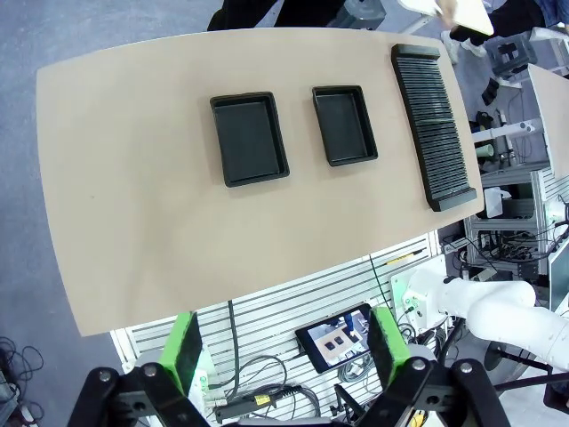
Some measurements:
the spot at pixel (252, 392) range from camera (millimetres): 811
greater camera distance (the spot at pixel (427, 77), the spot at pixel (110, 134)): spot at pixel (427, 77)
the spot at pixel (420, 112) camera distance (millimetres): 808
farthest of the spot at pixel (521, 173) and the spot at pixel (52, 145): spot at pixel (521, 173)
